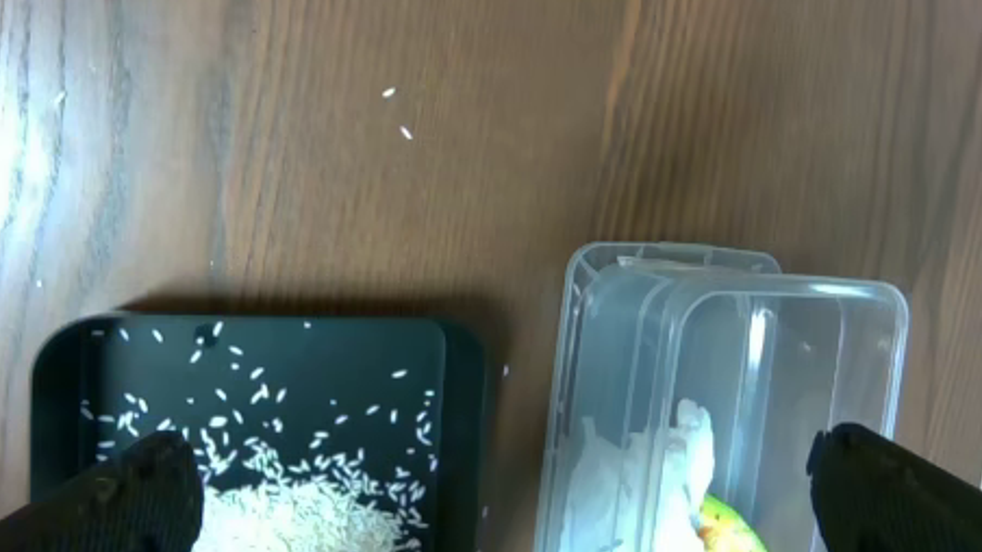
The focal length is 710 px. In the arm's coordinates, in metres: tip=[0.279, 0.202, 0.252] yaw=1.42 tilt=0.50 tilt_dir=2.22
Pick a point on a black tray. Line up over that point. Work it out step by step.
Black tray: pixel (329, 357)
Spot straight below the gripper: (304, 228)
Offset right in the image ≈ 0.010 m
Offset up in the image ≈ -0.063 m
Image right, in the arm's axes = (cos(yaw), sin(yaw)) = (cos(1.42), sin(1.42)) = (0.150, 0.989)
Image up, in the arm's axes = (-sin(yaw), cos(yaw)) = (-0.989, 0.150)
Move = offset right × image right + offset up × image up = 0.010 × (0.150, 0.989) + (-0.063) × (-0.989, 0.150) = (0.064, 0.000) m
New position = tip + move = (0.279, 0.202) + (0.064, 0.000) = (0.343, 0.202) m
Length of the move = √(0.064² + 0.000²) = 0.064 m
Lined up already (within 0.02 m)? 0.064 ≥ 0.02, so no
